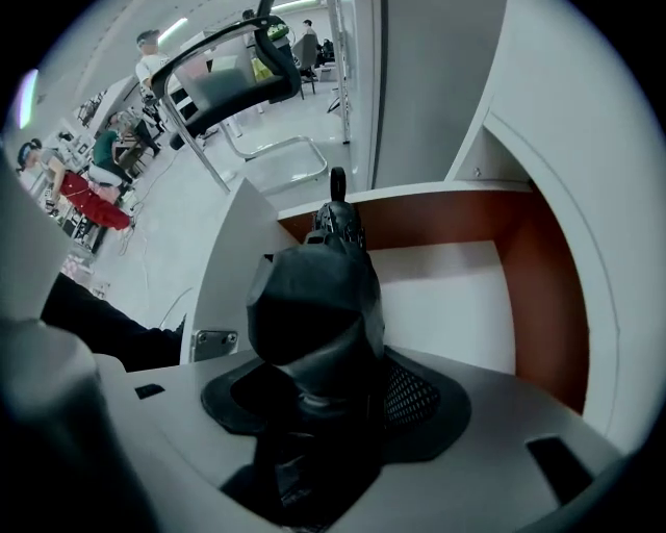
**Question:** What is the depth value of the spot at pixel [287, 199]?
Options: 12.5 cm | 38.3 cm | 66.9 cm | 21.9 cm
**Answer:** 66.9 cm

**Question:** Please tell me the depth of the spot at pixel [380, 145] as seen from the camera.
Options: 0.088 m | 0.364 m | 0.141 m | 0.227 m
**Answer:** 0.364 m

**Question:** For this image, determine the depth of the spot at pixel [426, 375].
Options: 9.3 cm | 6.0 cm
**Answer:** 6.0 cm

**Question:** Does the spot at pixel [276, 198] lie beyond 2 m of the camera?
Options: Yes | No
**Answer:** No

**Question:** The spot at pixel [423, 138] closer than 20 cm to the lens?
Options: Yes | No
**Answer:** No

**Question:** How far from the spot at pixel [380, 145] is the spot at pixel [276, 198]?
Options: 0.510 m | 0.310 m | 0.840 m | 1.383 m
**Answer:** 0.510 m

